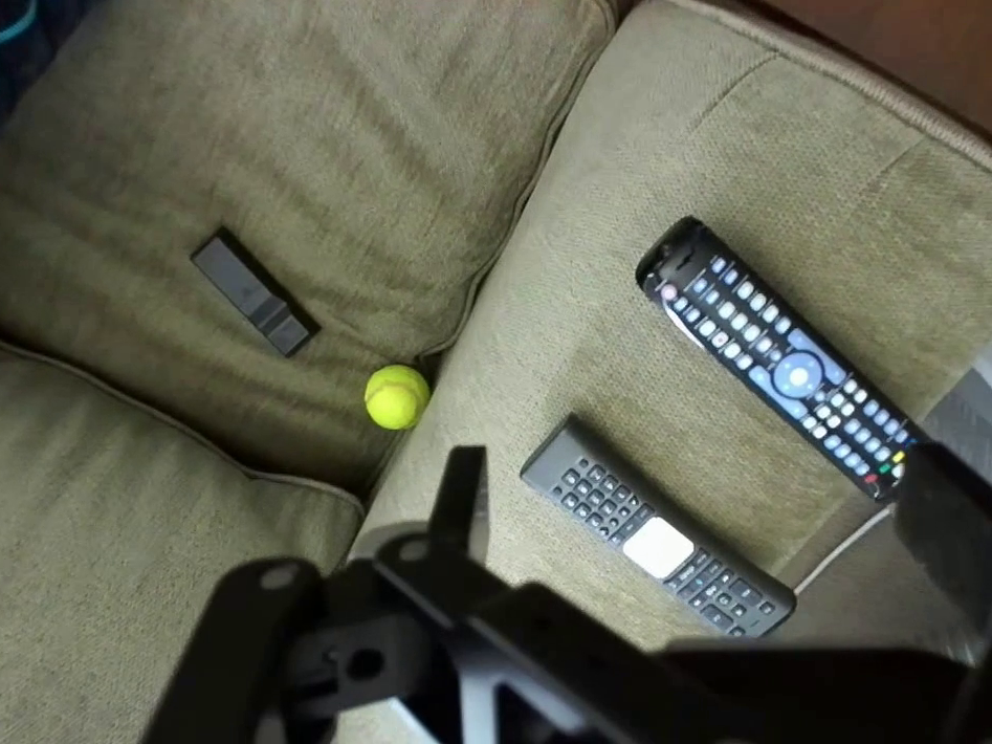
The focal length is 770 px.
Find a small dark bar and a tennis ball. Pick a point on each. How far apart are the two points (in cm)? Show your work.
Small dark bar: at (249, 288), depth ≈ 74.5 cm
Tennis ball: at (398, 397), depth ≈ 75.6 cm
Gap across the image ≈ 17.7 cm
Depth gap = 75.6 - 74.5 = 1.1 cm
Distance = √(gap across the image² + depth gap²) = √(17.7² + 1.1²) = 17.7 cm
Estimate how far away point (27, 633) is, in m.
0.57
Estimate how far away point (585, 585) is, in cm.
51.6
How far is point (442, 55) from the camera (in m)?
0.67
